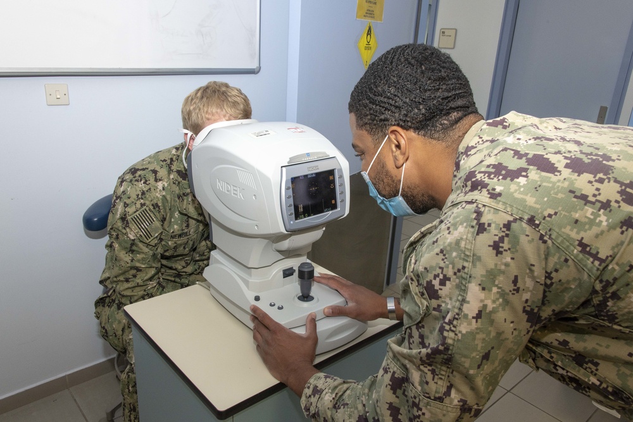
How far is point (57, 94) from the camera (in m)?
1.66
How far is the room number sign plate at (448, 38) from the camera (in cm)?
412.9
